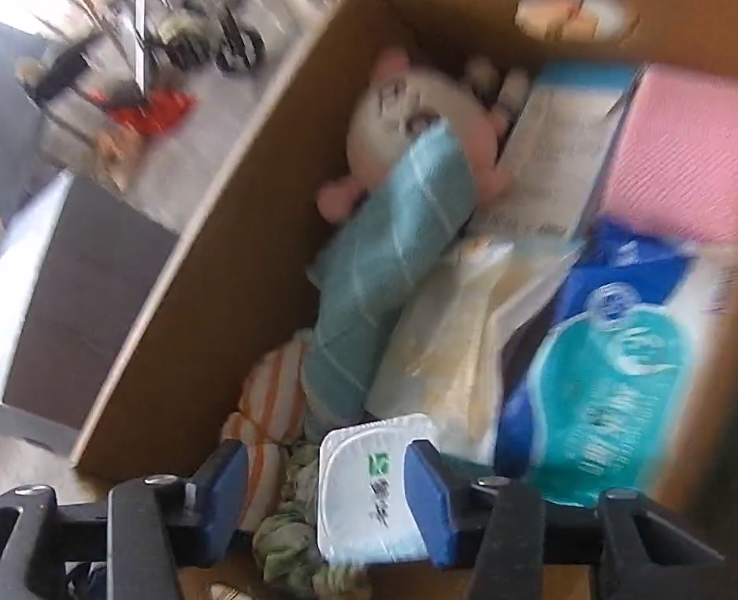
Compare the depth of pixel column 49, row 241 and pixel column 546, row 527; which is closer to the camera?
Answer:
pixel column 546, row 527
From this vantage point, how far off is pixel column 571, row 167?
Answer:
301 millimeters
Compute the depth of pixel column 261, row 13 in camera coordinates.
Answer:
1651 millimeters
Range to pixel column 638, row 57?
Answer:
286 millimeters
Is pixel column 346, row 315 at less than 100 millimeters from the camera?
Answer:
no
